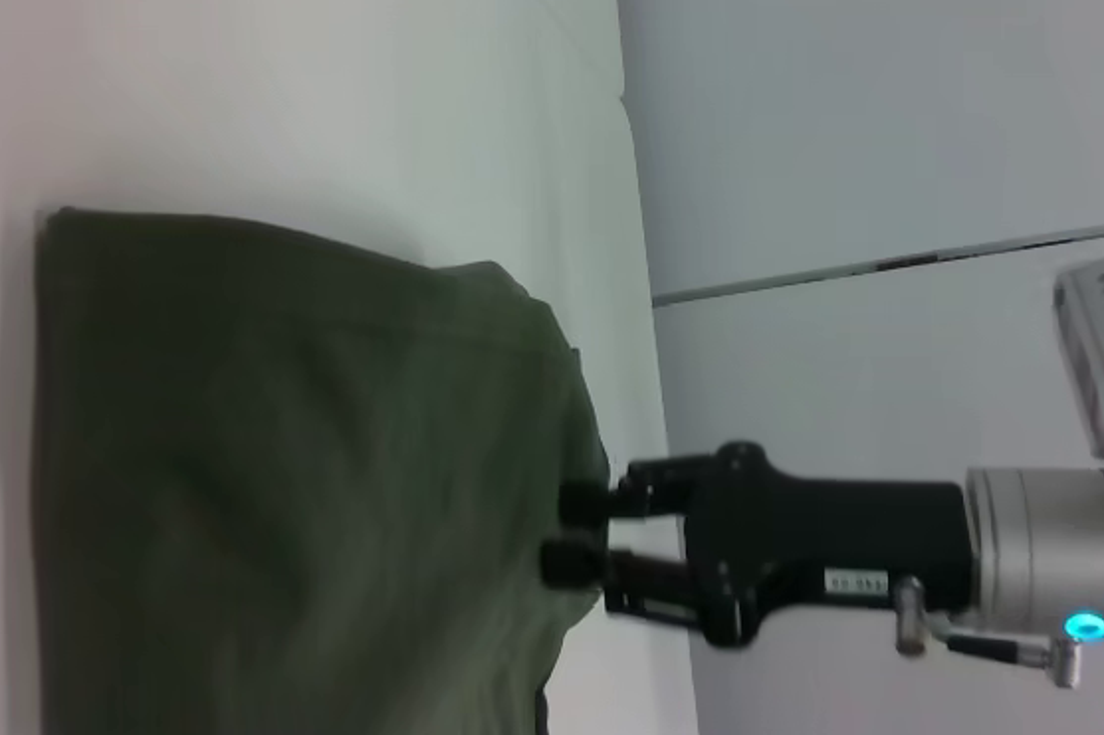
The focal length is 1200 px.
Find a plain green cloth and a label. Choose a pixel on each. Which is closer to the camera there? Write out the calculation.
Plain green cloth: at (240, 470), depth ≈ 26.1 cm
Label: at (841, 581), depth ≈ 41.9 cm
Depths: 26.1 < 41.9
Closer: plain green cloth
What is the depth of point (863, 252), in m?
0.844
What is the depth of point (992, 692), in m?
0.782
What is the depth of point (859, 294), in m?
0.841
